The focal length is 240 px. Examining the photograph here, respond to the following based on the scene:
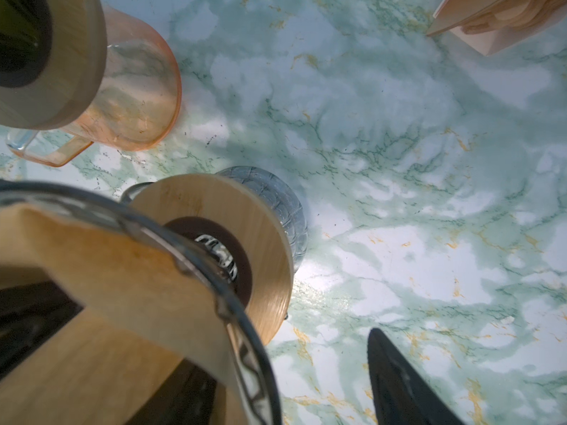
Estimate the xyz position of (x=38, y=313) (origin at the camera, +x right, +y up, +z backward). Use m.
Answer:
(-0.078, -0.030, -0.080)

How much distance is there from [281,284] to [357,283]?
130 millimetres

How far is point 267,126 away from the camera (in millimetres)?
213

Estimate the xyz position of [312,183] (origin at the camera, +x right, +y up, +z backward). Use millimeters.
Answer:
(27, 25, -215)

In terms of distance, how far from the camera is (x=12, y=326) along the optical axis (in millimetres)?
75

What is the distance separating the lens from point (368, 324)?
23.0 centimetres

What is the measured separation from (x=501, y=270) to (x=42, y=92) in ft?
1.134

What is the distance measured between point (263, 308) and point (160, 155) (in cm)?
18.5

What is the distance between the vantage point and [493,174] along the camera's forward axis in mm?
189

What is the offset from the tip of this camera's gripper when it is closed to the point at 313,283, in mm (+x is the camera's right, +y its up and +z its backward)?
(27, -17, -136)

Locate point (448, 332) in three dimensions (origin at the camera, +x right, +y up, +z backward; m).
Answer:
(0.154, -0.105, -0.218)

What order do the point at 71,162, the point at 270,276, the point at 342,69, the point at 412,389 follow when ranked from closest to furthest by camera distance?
the point at 412,389 → the point at 270,276 → the point at 342,69 → the point at 71,162

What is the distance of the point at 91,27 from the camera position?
12.5 cm

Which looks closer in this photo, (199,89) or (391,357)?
(391,357)

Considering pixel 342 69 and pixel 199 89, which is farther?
pixel 199 89

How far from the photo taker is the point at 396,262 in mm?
215

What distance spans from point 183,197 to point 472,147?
221mm

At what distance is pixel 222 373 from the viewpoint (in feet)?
0.215

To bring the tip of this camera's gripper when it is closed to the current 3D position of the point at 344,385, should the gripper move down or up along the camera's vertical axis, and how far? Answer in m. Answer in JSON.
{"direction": "down", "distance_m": 0.119}

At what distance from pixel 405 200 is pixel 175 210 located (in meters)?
0.181

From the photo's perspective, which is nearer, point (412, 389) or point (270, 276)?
point (412, 389)

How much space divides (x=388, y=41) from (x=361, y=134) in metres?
0.070

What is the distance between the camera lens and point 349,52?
19.1 centimetres

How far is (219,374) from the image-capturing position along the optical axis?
66 mm

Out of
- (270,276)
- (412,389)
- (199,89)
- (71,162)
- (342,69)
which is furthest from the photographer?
(71,162)

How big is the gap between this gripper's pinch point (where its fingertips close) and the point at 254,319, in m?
0.035

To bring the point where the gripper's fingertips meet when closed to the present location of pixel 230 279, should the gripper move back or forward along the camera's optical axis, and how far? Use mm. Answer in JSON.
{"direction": "forward", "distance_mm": 28}
